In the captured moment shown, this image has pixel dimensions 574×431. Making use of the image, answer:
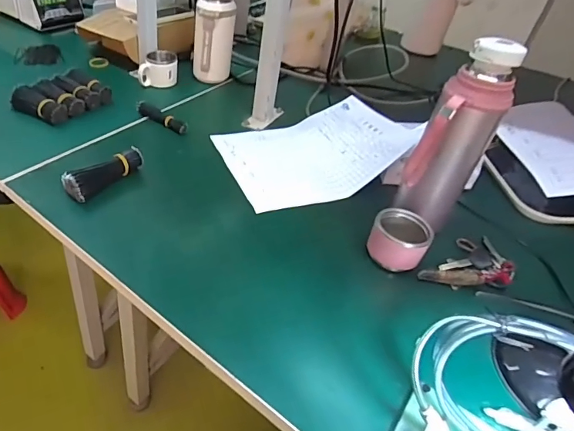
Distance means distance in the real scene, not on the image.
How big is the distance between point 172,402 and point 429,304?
78.9 centimetres

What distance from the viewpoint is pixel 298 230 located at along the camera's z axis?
64.9cm

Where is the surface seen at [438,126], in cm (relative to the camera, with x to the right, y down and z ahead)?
(17.0, -10.6, 53.7)

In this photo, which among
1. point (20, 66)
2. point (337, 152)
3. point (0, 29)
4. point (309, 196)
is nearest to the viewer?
point (309, 196)

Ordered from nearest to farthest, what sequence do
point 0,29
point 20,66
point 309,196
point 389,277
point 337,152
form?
point 389,277
point 309,196
point 337,152
point 20,66
point 0,29

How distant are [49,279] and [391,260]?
107.1 centimetres

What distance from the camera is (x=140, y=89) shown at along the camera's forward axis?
0.833 metres

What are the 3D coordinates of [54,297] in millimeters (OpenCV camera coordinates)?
(-716, 251, 1225)

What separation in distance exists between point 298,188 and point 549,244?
354 millimetres

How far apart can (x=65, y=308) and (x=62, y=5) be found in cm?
86.8

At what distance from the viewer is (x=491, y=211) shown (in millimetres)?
726

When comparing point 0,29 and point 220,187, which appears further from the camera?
point 0,29

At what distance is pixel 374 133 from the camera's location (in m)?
0.760

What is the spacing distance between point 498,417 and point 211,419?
773 mm

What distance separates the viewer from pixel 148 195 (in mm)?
699

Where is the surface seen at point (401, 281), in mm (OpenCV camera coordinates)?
(140, 82, 595)

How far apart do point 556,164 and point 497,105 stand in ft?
0.806

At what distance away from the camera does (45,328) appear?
118.2cm

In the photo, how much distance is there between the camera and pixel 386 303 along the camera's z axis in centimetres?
59.4

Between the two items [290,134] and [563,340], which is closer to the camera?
[563,340]

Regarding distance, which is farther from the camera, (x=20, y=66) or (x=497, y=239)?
(x=20, y=66)

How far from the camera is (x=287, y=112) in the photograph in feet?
2.814

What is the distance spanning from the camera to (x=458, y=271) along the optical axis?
592 mm
